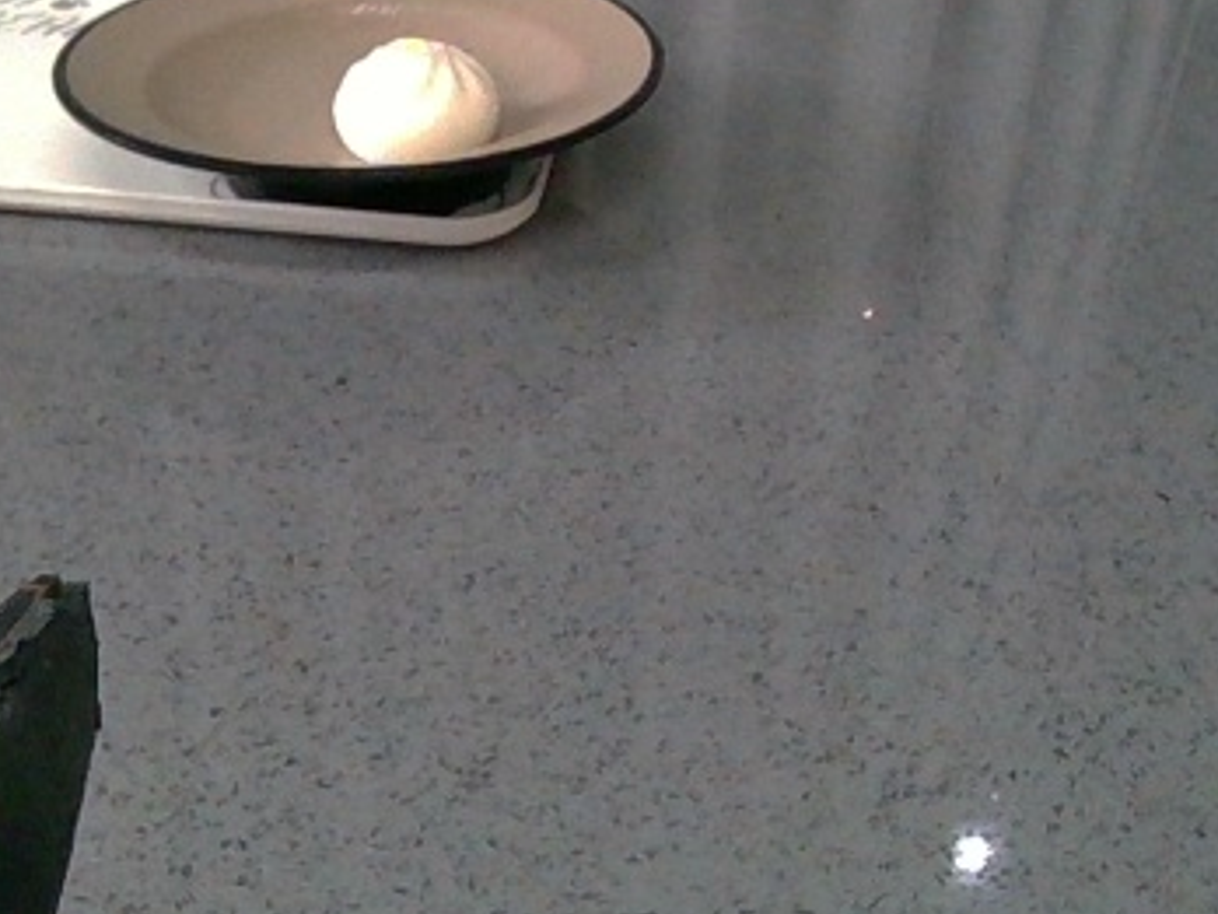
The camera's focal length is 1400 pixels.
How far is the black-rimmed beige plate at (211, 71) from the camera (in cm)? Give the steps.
True span ≈ 21.4 cm
Opposite edges: (54, 70), (648, 91)
Span in pixels = √((648 − 54)² + (91 − 70)²) = 594 px
Depth = focal length × true span / span in pixels = 1400 × 21.4 / 594 = 50.4 cm
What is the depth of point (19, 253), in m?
0.479
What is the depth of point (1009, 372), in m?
0.430
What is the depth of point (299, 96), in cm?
55.2
